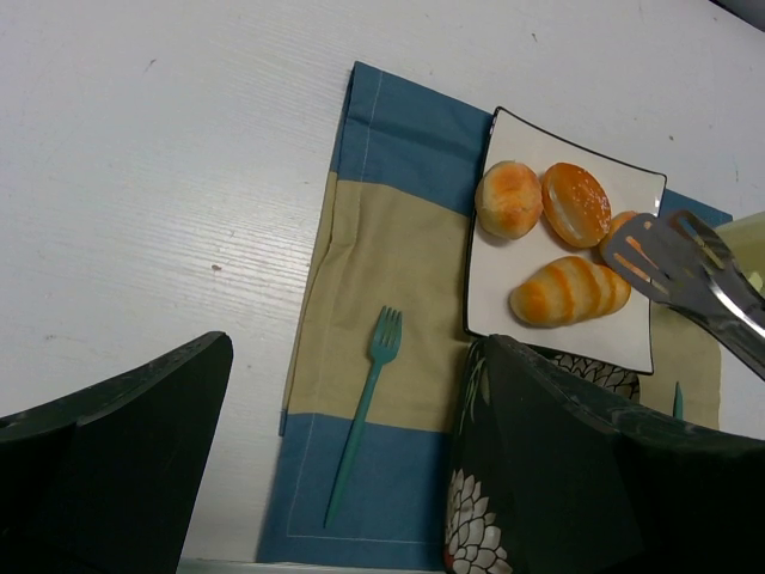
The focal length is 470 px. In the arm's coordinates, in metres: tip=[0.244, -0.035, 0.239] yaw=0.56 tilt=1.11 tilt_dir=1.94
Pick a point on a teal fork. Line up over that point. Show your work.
Teal fork: at (386, 340)
Where the gripper would land: (260, 365)
Error right in the image ~ 0.100 m
Error up in the image ~ 0.021 m
Image right, in the arm's axes = (cos(yaw), sin(yaw)) = (cos(0.56), sin(0.56)) = (0.847, 0.531)
Image up, in the arm's axes = (-sin(yaw), cos(yaw)) = (-0.531, 0.847)
Move = error right * image right + error up * image up = 0.100 * (0.847, 0.531) + 0.021 * (-0.531, 0.847) = (0.074, 0.071) m
New position = tip + move = (0.244, -0.035) + (0.074, 0.071) = (0.318, 0.036) m
Length of the move = sqrt(0.074**2 + 0.071**2) = 0.103 m
Lined up already (within 0.02 m)? 0.103 >= 0.02, so no
